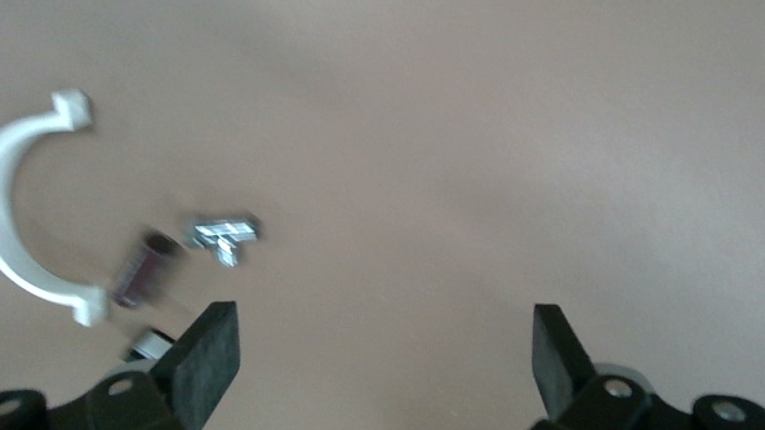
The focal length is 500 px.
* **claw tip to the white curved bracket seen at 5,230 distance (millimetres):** 445
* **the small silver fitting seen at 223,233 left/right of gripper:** left
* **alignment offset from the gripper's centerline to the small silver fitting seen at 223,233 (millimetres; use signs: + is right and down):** (-153, 36)
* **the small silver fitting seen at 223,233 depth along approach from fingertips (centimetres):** 25.3
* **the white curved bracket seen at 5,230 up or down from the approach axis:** down
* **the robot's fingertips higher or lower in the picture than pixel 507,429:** higher
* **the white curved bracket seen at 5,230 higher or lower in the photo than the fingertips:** higher
